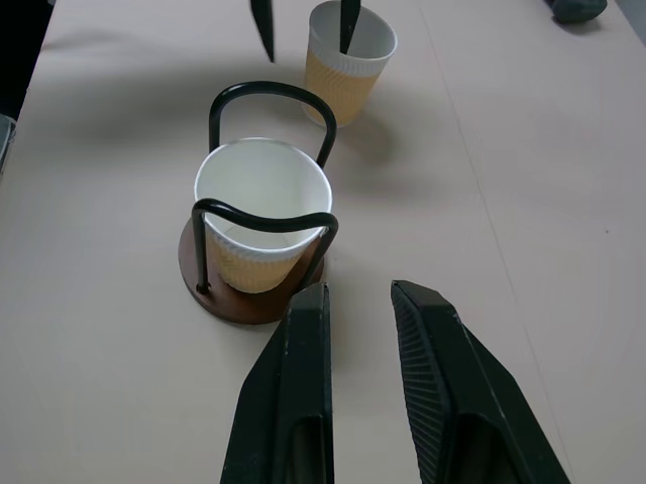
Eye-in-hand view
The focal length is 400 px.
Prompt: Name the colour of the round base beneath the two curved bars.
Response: Dark brown

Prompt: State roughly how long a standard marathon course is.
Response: A standard marathon course is about 42.2 kilometres long.

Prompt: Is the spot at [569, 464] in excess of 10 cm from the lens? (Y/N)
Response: Y

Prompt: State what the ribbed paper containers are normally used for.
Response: Serving hot drinks

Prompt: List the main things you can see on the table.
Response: There are two paper cups, one of them in a holder with a round base and black bars, and a dark object near the top right corner.

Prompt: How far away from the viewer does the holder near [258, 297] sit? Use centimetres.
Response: Approximately 27.5 cm.

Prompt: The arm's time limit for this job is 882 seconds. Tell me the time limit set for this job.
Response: The time limit is 882 seconds.

